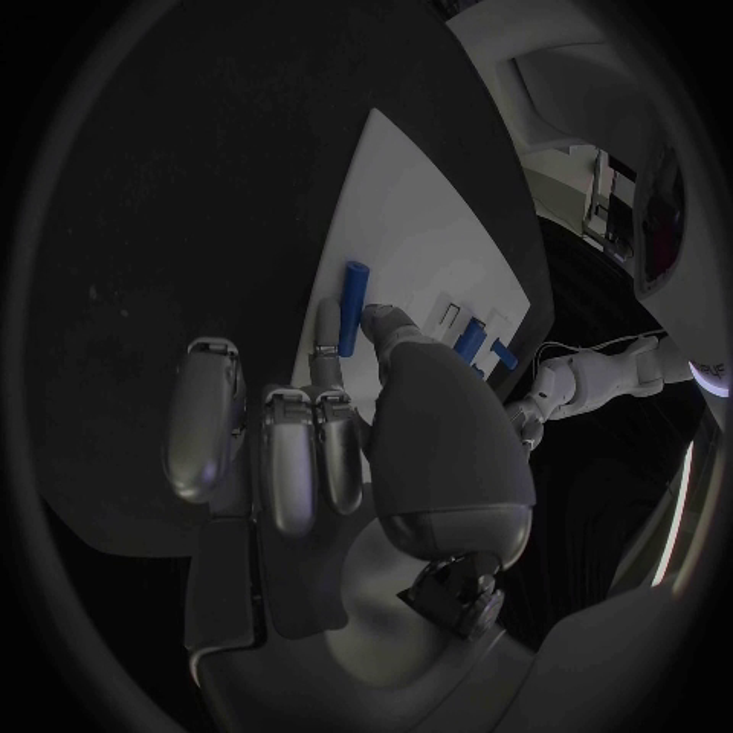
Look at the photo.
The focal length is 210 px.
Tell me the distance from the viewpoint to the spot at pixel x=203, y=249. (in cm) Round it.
8 centimetres.
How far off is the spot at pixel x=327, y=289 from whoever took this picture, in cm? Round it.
Close to 12 centimetres.
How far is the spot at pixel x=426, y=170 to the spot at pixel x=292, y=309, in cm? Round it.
Looks like 12 centimetres.
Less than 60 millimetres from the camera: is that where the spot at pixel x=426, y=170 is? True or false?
false
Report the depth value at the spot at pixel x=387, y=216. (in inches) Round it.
Looks like 5 inches.
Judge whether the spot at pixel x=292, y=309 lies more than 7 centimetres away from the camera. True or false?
true
